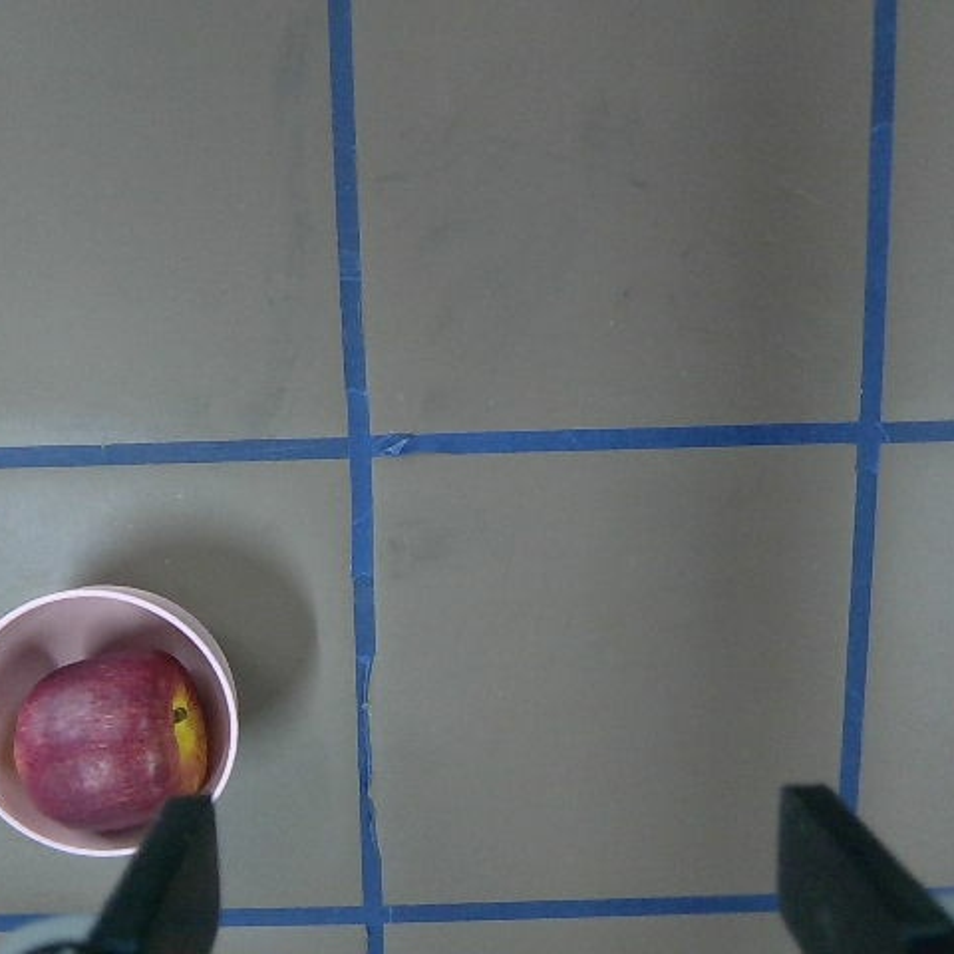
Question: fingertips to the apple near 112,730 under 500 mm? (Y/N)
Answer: Y

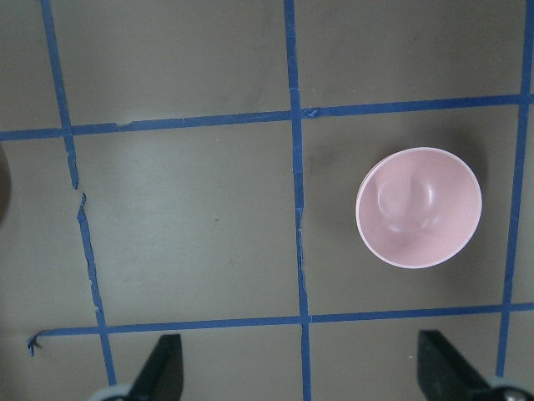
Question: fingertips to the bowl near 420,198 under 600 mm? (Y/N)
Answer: Y

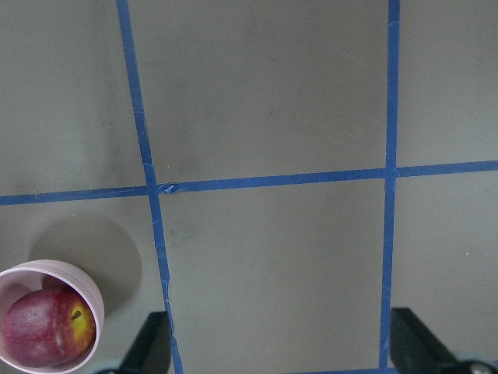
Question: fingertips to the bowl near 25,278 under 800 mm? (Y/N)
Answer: Y

